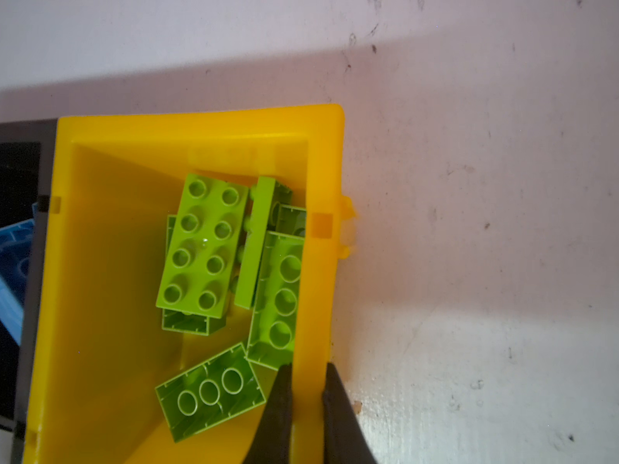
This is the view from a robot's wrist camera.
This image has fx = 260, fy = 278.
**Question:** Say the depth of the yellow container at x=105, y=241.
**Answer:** It's 12.5 cm away.

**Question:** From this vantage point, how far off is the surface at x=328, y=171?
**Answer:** Approximately 8.6 cm.

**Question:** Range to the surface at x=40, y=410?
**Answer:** Close to 10.7 cm.

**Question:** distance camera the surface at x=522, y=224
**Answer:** Roughly 12.8 cm.

